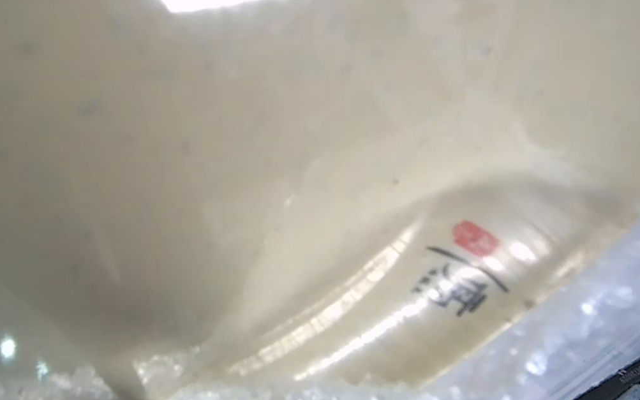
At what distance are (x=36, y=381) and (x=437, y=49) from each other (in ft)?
0.285

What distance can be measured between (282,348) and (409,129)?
63 millimetres

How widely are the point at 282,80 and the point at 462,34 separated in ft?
0.086

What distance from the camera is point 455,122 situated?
7.5 cm

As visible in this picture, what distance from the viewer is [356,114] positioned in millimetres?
64

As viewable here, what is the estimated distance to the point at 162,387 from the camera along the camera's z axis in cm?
9.4

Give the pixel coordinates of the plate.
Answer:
(74,113)

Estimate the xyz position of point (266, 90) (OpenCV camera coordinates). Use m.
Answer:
(-0.007, -0.013, 0.056)

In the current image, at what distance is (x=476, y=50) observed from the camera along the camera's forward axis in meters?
0.067

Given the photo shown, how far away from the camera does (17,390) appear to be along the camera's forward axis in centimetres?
7.1

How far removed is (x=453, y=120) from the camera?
0.243ft

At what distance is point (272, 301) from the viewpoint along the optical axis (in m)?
0.095

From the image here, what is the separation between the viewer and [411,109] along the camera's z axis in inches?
2.70

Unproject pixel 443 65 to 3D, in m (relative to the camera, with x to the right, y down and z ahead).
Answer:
(0.016, -0.018, 0.066)
